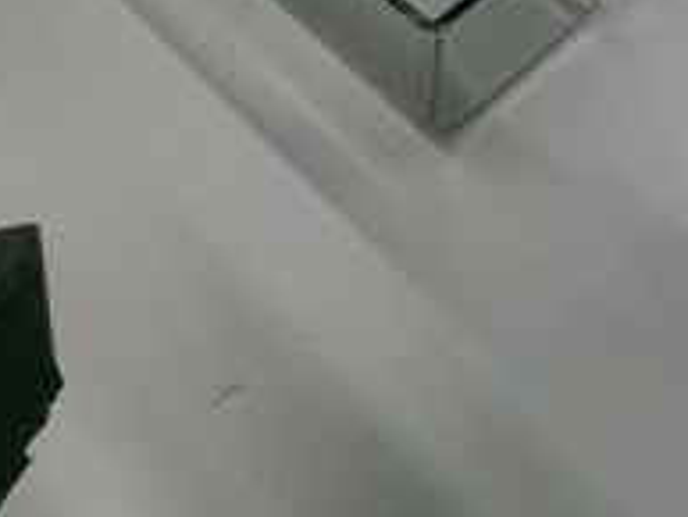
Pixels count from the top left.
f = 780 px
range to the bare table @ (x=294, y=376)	6 inches
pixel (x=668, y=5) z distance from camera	7 inches
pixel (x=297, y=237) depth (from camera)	6 inches
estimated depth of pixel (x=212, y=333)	6 inches
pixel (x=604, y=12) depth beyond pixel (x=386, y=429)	1 inch
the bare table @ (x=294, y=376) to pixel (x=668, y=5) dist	5 inches
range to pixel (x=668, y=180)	6 inches
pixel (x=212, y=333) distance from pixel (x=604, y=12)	4 inches
